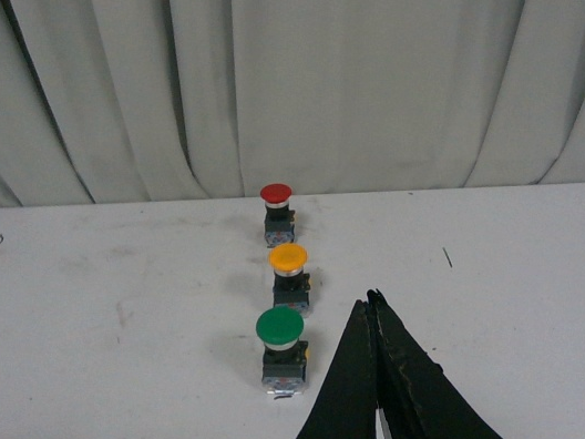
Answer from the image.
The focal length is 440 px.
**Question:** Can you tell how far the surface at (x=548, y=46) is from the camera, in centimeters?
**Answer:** 50.3

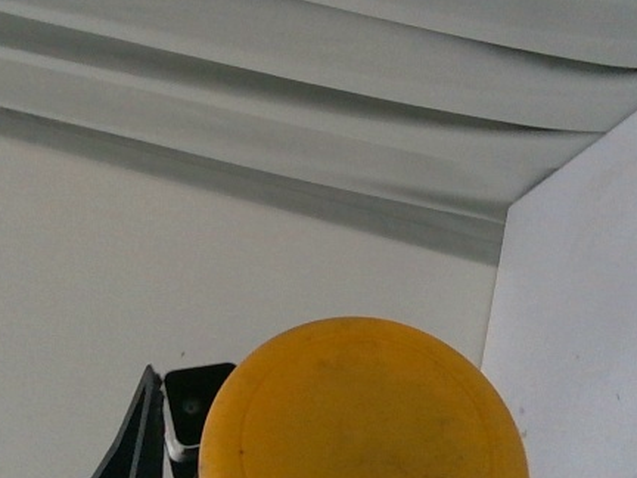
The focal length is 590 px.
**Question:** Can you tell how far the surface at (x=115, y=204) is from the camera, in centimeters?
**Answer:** 80.1

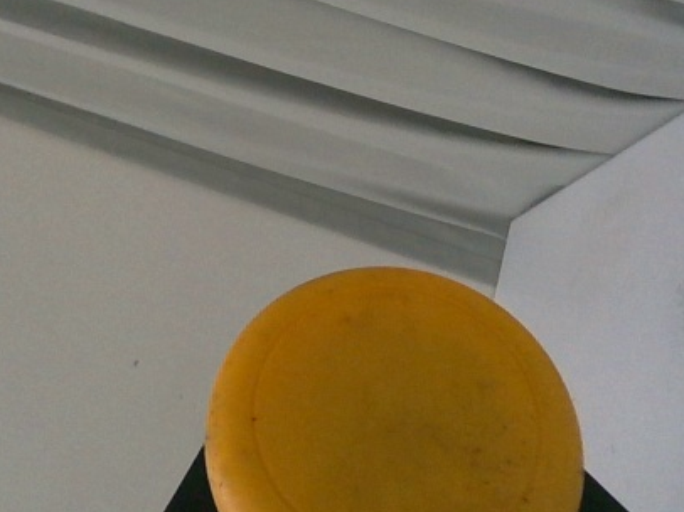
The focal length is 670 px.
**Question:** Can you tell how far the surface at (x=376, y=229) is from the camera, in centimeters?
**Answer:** 86.2

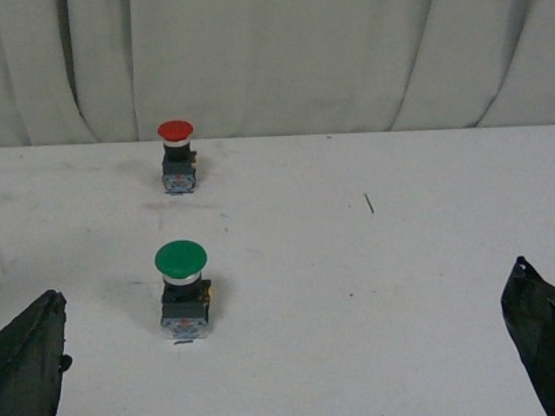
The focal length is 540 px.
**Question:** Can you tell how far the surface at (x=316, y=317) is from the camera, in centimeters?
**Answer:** 45.6

